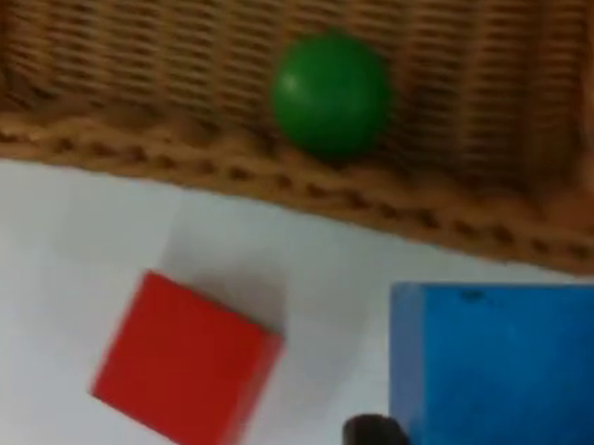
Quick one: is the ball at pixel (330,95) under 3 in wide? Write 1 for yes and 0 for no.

1

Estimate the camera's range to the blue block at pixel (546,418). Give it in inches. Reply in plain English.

Seen from the camera, the blue block at pixel (546,418) lies at a depth of 4.0 in.

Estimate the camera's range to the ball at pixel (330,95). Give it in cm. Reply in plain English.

The ball at pixel (330,95) is at a depth of 29.7 cm.

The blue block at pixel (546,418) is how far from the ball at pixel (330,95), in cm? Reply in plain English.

The distance of the ball at pixel (330,95) from the blue block at pixel (546,418) is about 20.9 cm.

